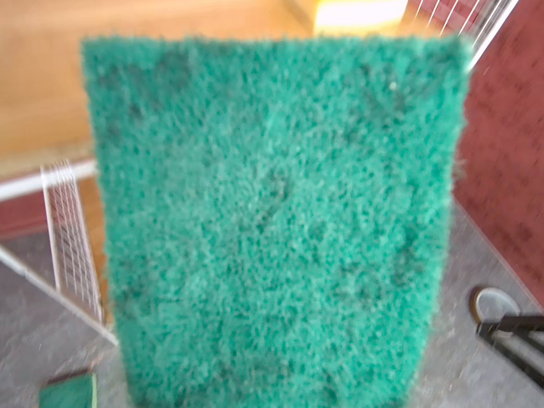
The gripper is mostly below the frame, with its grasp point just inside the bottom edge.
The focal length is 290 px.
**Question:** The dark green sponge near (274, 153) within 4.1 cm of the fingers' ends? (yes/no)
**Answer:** no

